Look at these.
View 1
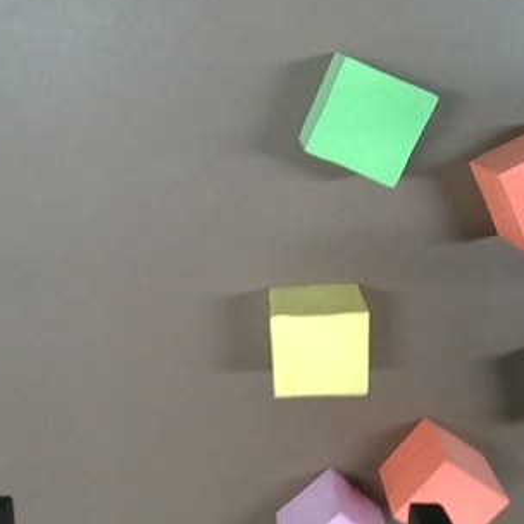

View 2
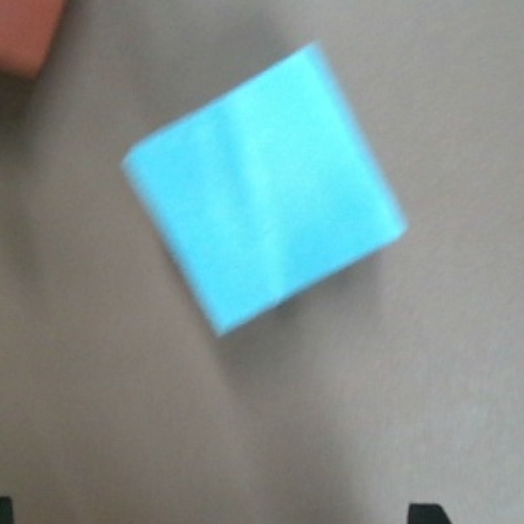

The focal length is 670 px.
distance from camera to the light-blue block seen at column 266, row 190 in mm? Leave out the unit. 188
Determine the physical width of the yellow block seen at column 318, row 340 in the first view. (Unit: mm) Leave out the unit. 65
